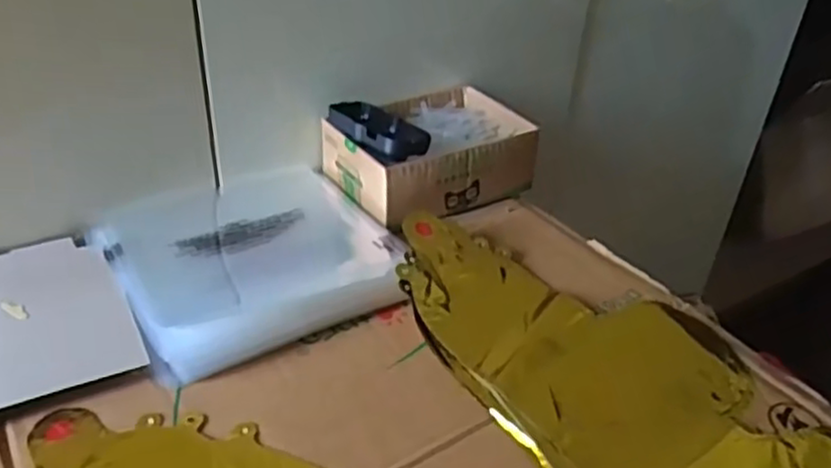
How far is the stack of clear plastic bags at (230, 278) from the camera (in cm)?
62.4
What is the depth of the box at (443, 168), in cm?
72.7
